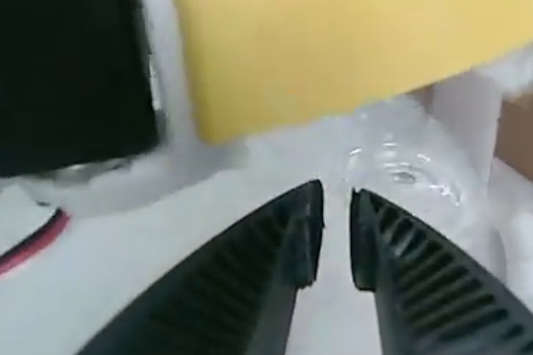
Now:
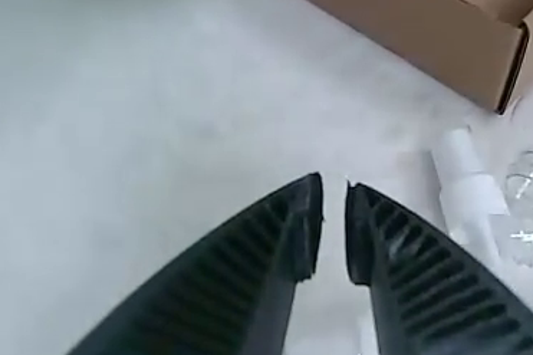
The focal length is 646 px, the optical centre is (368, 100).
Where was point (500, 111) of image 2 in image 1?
out of view
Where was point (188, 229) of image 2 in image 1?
hidden
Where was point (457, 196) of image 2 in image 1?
[523, 277]
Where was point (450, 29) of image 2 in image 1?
[526, 118]
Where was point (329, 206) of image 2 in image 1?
hidden
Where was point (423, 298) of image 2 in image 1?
on the gripper
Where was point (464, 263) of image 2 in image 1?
on the gripper
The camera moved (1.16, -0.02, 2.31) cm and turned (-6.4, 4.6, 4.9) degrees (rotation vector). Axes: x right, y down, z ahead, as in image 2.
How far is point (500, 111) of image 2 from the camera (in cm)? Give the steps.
Same point in image 1: out of view, so can't triangulate
Estimated depth ~ 26.9 cm
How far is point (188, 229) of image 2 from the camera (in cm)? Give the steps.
Same point in image 1: hidden, so can't triangulate
Estimated depth ~ 24.0 cm
